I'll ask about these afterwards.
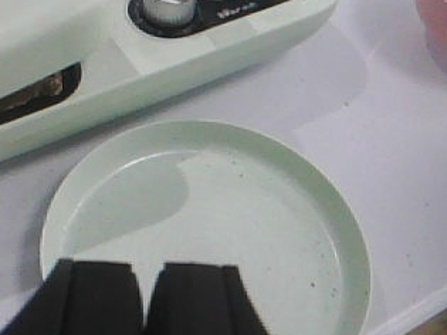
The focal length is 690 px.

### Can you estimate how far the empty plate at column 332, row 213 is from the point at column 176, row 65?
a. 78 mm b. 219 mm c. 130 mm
c

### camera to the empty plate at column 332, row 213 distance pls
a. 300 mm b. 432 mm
b

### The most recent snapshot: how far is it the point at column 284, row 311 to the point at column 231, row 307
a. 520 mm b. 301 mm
b

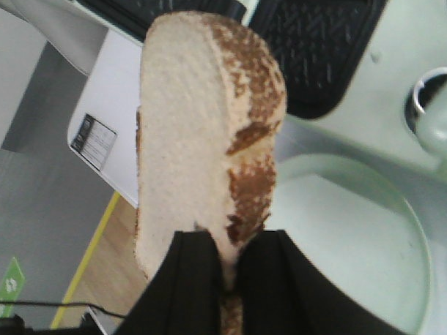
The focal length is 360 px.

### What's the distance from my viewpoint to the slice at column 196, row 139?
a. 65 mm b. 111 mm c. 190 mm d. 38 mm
b

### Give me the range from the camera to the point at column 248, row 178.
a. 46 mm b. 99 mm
b

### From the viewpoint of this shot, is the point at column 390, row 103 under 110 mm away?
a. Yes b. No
b

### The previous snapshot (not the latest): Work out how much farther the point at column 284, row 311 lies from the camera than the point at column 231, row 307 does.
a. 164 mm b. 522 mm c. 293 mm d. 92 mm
c

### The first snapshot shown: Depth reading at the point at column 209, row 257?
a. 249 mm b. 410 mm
b

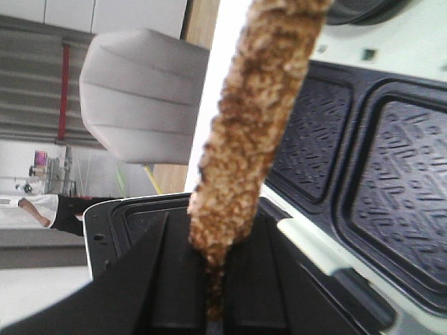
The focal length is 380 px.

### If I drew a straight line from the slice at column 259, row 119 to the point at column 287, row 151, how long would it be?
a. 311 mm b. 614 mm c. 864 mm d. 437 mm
a

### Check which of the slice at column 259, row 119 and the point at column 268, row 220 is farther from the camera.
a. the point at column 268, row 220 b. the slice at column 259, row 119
a

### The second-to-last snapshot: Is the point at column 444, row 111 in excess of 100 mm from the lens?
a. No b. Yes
b

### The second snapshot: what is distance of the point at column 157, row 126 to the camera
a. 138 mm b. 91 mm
a

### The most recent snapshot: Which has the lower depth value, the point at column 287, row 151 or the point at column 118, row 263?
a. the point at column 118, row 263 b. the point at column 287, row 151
a

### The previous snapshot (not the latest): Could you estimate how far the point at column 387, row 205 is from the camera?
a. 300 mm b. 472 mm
a

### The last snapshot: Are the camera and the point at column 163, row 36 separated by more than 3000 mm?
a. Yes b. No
b

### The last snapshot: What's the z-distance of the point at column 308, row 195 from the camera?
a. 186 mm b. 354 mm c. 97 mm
b

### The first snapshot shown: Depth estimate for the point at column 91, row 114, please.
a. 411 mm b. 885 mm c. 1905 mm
a

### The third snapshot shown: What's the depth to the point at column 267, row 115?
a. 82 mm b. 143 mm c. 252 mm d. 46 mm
a

